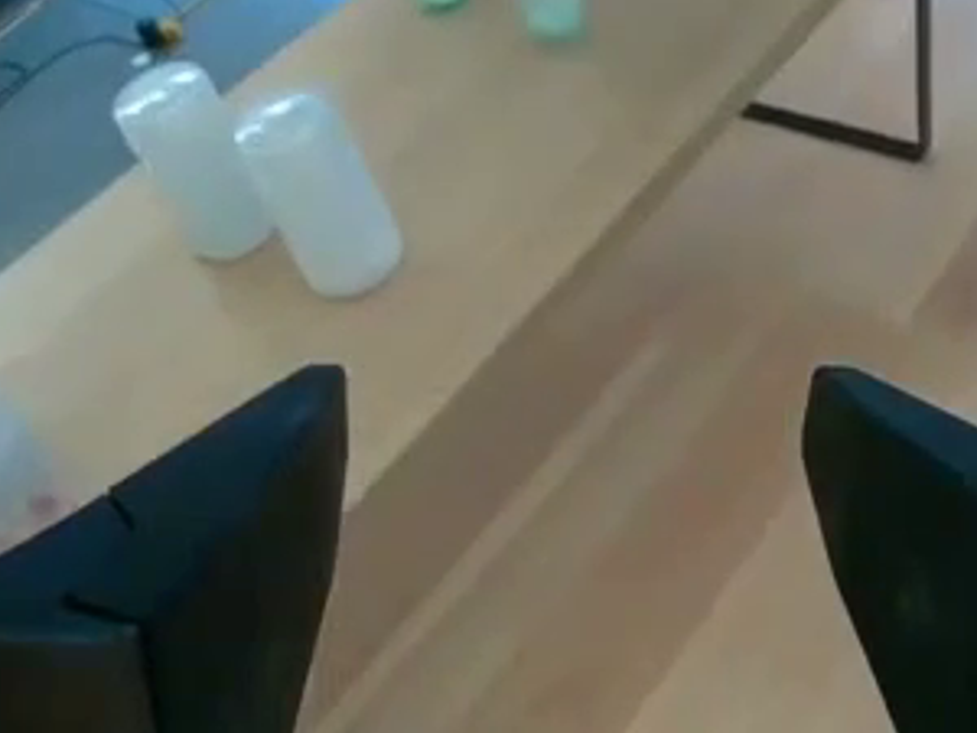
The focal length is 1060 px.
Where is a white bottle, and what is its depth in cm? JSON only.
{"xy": [307, 161], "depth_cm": 30.1}
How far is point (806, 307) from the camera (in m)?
0.466
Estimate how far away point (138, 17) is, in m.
2.811
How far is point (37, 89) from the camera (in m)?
2.679
